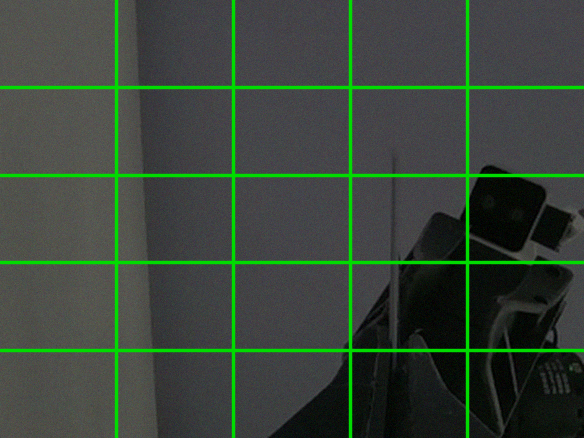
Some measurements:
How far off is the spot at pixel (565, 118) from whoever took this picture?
About 85.9 cm.
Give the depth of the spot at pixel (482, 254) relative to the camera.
Its depth is about 32.9 cm.
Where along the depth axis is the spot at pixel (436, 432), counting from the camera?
It's 8.3 cm away.
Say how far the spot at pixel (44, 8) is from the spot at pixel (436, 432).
That's roughly 59.5 cm.
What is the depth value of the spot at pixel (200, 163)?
90.6 cm, roughly.
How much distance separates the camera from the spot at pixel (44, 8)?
That's 59.2 cm.
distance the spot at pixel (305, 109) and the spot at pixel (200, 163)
They're about 16.1 cm apart.
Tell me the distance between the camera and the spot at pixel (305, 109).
It's 90.4 cm away.
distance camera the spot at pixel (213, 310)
The spot at pixel (213, 310) sits about 87.6 cm away.
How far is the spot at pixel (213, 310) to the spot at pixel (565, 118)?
It comes to 55.5 cm.
